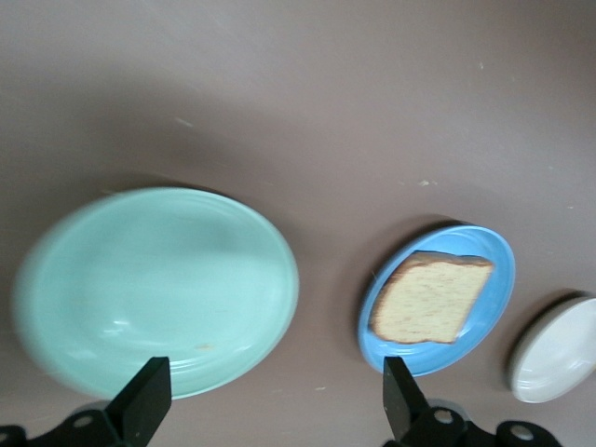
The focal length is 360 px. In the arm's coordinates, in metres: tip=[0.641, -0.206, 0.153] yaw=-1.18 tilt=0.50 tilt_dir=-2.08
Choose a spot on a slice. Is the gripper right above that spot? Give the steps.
Slice: pixel (430, 298)
Spot straight below the gripper: (227, 228)
Offset right in the picture ≈ 0.199 m
Offset up in the picture ≈ -0.113 m
Picture right, in the arm's axes = (cos(yaw), sin(yaw)) = (cos(-1.18), sin(-1.18)) = (0.381, -0.925)
Picture up, in the arm's axes = (-sin(yaw), cos(yaw)) = (0.925, 0.381)
Move = offset right × picture right + offset up × picture up = 0.199 × (0.381, -0.925) + (-0.113) × (0.925, 0.381) = (-0.029, -0.227) m
Target = tip + move = (0.641, -0.206) + (-0.029, -0.227) = (0.612, -0.433) m
Distance to move = √((-0.029)² + (-0.227)²) = 0.229 m
Lined up (within 0.02 m)? 0.229 ≥ 0.02, so no
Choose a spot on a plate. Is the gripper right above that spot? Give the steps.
Plate: pixel (489, 251)
Spot straight below the gripper: (227, 228)
Offset right in the picture ≈ 0.283 m
Offset up in the picture ≈ -0.082 m
Picture right, in the arm's axes = (cos(yaw), sin(yaw)) = (cos(-1.18), sin(-1.18)) = (0.381, -0.925)
Picture up, in the arm's axes = (-sin(yaw), cos(yaw)) = (0.925, 0.381)
Move = offset right × picture right + offset up × picture up = 0.283 × (0.381, -0.925) + (-0.082) × (0.925, 0.381) = (0.032, -0.293) m
Target = tip + move = (0.641, -0.206) + (0.032, -0.293) = (0.673, -0.499) m
Distance to move = √(0.032² + (-0.293)²) = 0.295 m
Lined up (within 0.02 m)? 0.295 ≥ 0.02, so no
